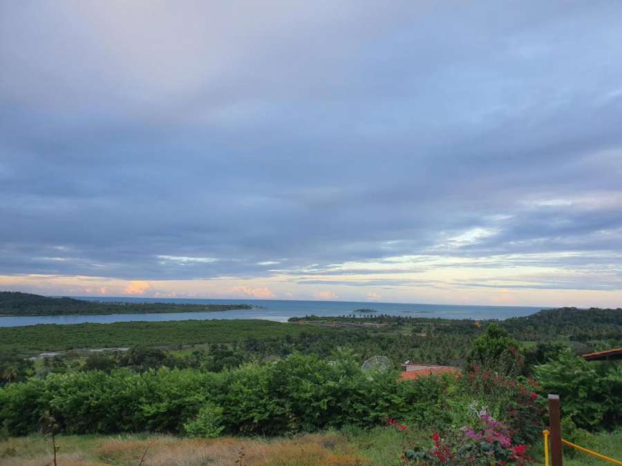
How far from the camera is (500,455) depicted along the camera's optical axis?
4.39 meters

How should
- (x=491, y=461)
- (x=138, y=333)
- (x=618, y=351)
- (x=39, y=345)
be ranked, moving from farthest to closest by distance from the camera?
(x=138, y=333)
(x=39, y=345)
(x=618, y=351)
(x=491, y=461)

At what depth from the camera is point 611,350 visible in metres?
8.05

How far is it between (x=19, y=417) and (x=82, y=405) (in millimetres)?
1979

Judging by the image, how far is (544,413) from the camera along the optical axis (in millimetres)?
8328

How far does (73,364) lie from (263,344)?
1032 inches

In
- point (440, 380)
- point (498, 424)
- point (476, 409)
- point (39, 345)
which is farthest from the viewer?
point (39, 345)

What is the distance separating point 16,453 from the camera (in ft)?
29.0

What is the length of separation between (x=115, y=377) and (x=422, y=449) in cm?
915

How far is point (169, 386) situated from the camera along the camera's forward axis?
10.6m

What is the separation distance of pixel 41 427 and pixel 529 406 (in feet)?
36.7

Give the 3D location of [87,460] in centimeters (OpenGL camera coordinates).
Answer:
(-378, -385, -762)

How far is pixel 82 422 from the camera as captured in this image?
11.1 metres

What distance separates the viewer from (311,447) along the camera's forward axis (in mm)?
7355

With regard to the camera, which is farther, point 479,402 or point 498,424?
point 479,402

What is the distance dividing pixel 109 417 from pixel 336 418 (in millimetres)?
5543

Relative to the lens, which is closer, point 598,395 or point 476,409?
point 476,409

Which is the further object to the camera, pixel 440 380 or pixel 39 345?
pixel 39 345

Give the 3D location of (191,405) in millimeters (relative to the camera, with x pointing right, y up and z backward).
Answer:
(-2741, -3950, -10297)

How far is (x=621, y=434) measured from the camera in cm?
816

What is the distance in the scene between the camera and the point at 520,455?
4812mm

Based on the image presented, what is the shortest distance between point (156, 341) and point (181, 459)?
64.9m

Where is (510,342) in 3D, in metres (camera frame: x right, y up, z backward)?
(7.18, -3.93, -16.22)
